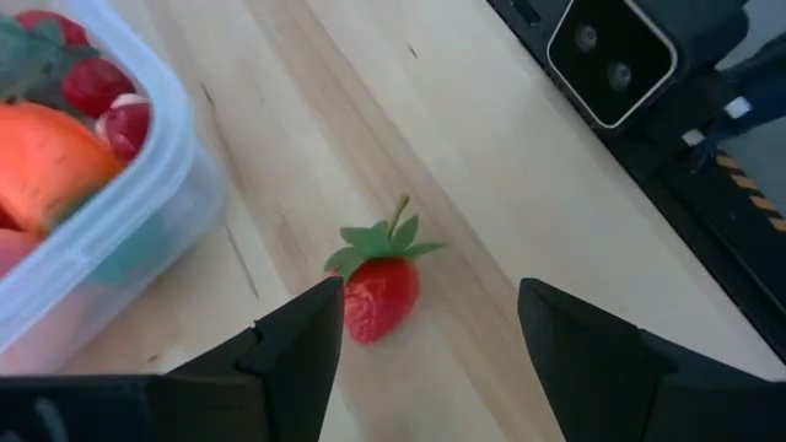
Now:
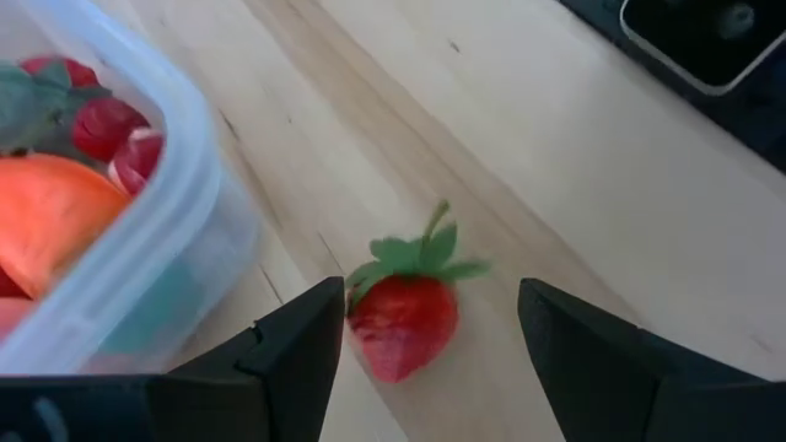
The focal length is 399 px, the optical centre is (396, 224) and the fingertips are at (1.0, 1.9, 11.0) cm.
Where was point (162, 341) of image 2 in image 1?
[136, 277]
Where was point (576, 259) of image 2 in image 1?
[481, 245]
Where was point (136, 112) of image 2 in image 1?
[124, 77]
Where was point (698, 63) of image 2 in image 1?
[597, 103]
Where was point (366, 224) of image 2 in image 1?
[320, 200]
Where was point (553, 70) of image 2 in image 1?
[491, 87]
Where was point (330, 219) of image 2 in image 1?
[290, 192]
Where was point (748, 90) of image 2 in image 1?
[633, 129]
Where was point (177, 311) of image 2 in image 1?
[149, 255]
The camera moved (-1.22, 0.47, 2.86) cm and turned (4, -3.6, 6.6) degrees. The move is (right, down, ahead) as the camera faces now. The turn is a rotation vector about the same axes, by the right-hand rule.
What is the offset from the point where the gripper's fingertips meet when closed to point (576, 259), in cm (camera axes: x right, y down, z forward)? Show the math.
In image 1: (481, 245)
Lens distortion: small
With the camera's turn undone = (481, 245) rotated by (-4, 3.6, -6.6) degrees = (512, 262)
Shift in x = 512 − 576 = -64 px
Pixels from centre = 512 − 396 = 116 px
Depth = (focal length × move right − pixels from centre × move ahead) ÷ shift = (399 × (-1.22) − 116 × 2.86) ÷ (-64) = (-486.78 − 331.76) ÷ (-64) = -818.54 ÷ (-64) = 12.8 cm
Right of the camera = (x − centre x) × depth ÷ focal length = (576 − 396) × 12.8 ÷ 399 = 5.8 cm
Down from the camera = (y − centre y) × depth ÷ focal length = (259 − 224) × 12.8 ÷ 399 = 1.1 cm
Offset = (right, down, depth) − fingertips = (5.8, 1.1, 12.8) − (1.0, 1.9, 11.0) = (4.8, -0.8, 1.8) cm
Between the fingers? no
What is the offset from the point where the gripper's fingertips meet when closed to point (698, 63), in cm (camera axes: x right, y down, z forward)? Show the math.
In image 1: (597, 103)
Lens distortion: small
With the camera's turn undone = (597, 103) rotated by (-4, 3.6, -6.6) degrees = (611, 106)
Shift in x = 611 − 698 = -87 px
Pixels from centre = 611 − 396 = 215 px
Depth = (focal length × move right − pixels from centre × move ahead) ÷ shift = (399 × (-1.22) − 215 × 2.86) ÷ (-87) = (-486.78 − 614.9) ÷ (-87) = -1101.68 ÷ (-87) = 12.7 cm
Right of the camera ≈ 9.8 cm
Down from the camera ≈ -5.2 cm
Offset = (right, down, depth) − fingertips = (9.8, -5.2, 12.7) − (1.0, 1.9, 11.0) = (8.8, -7.1, 1.7) cm
Between the fingers? no
